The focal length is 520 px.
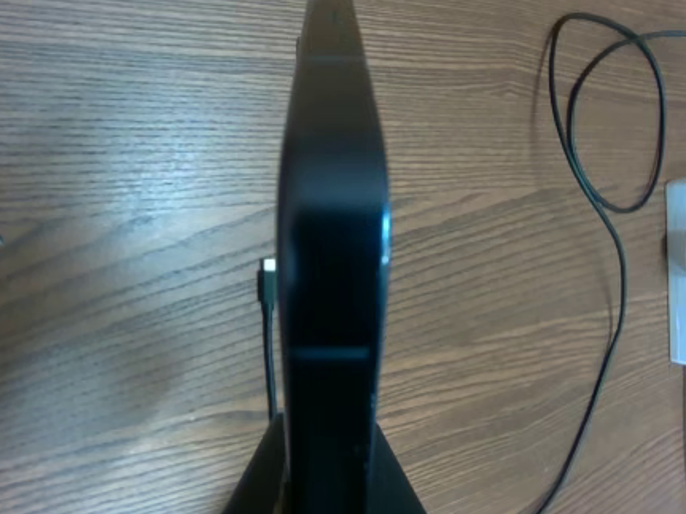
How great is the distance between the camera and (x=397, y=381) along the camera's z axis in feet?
1.269

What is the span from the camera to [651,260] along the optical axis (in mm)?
554

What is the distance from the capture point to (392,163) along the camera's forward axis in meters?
0.376

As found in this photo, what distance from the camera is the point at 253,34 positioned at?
0.319 meters

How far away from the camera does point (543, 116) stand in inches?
18.00

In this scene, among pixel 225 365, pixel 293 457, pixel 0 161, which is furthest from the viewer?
pixel 225 365

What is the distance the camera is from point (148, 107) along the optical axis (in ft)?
0.950

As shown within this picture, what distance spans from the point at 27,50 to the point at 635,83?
535 millimetres

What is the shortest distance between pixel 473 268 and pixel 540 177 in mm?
111

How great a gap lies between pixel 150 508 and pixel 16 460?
0.079 m

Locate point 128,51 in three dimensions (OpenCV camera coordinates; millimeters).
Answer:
(-118, -113, 283)

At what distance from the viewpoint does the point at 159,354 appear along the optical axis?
11.74 inches

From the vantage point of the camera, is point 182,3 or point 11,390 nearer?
point 11,390

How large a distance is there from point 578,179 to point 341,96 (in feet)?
1.544

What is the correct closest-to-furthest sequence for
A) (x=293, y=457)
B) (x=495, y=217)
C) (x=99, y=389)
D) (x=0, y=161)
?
(x=293, y=457) < (x=0, y=161) < (x=99, y=389) < (x=495, y=217)

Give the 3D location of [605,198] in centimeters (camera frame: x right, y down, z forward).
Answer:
(25.7, -5.8, 50.7)

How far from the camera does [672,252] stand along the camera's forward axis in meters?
0.564

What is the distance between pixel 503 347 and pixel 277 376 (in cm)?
20.9

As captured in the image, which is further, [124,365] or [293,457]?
[124,365]

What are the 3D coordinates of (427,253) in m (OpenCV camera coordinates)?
(0.064, -0.002, 0.396)

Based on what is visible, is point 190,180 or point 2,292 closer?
point 2,292

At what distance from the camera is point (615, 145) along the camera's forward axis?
0.512m

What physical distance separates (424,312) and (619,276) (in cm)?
25.5
